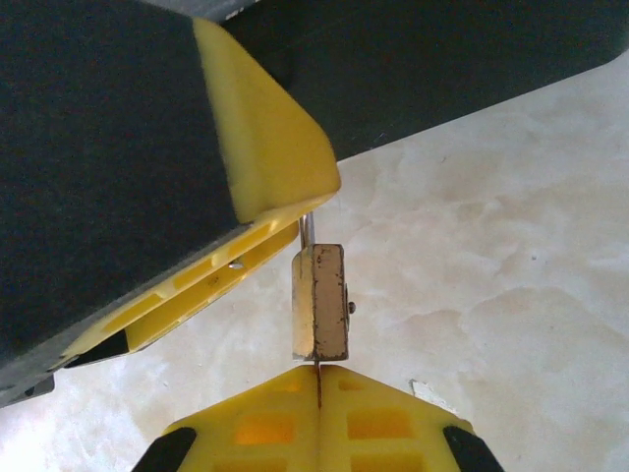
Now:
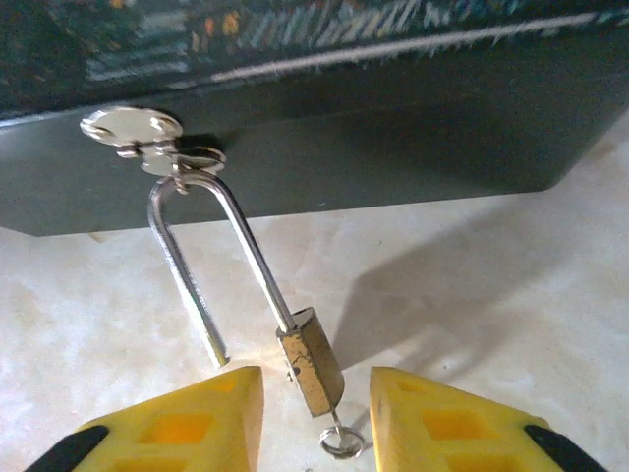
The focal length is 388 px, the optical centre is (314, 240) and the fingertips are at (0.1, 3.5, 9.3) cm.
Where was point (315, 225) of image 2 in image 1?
[380, 159]
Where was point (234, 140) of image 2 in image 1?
[293, 64]
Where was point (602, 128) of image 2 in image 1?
out of view
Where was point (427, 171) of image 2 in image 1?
[473, 66]
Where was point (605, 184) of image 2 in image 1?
out of view
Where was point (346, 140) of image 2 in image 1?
[381, 44]
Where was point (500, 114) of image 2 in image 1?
out of view
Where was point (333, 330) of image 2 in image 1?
[412, 246]
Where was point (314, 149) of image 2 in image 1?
[356, 63]
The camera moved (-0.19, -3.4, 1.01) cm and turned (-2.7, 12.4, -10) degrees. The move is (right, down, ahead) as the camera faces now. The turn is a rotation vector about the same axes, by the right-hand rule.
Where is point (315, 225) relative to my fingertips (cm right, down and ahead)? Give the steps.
Match in image 1: (380, 159)
Lens distortion: small
Corrected for the turn = (380, 159) rotated by (2.7, -12.4, 10) degrees = (311, 147)
Shift in y = 147 - 225 = -78 px
Pixels from centre = 147 - 240 = -93 px
Depth = (focal length * move down - pixels from centre * move ahead) / shift = (388 * (-3.4) - (-93) * 1.01) / (-78) = (-1319.2 - (-93.93)) / (-78) = -1225.27 / (-78) = 15.7 cm
Right of the camera = (x - centre x) * depth / focal length = (315 - 314) * 15.7 / 388 = 0.0 cm
Down from the camera = (y - centre y) * depth / focal length = (225 - 240) * 15.7 / 388 = -0.6 cm
From the fingertips = (right, down, depth) - fingertips = (0.0, -0.6, 15.7) - (0.1, 3.5, 9.3) = (-0.1, -4.1, 6.4) cm
Between the fingers? no
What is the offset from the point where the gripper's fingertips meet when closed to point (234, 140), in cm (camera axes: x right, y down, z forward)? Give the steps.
Match in image 1: (293, 64)
Lens distortion: small
Corrected for the turn = (293, 64) rotated by (2.7, -12.4, 10) degrees = (240, 28)
Shift in y = 28 - 140 = -112 px
Pixels from centre = 28 - 240 = -212 px
Depth = (focal length * move down - pixels from centre * move ahead) / shift = (388 * (-3.4) - (-212) * 1.01) / (-112) = (-1319.2 - (-214.12)) / (-112) = -1105.08 / (-112) = 9.9 cm
Right of the camera = (x - centre x) * depth / focal length = (234 - 314) * 9.9 / 388 = -2.0 cm
Down from the camera = (y - centre y) * depth / focal length = (140 - 240) * 9.9 / 388 = -2.6 cm
From the fingertips = (right, down, depth) - fingertips = (-2.0, -2.6, 9.9) - (0.1, 3.5, 9.3) = (-2.1, -6.1, 0.6) cm
Between the fingers? no
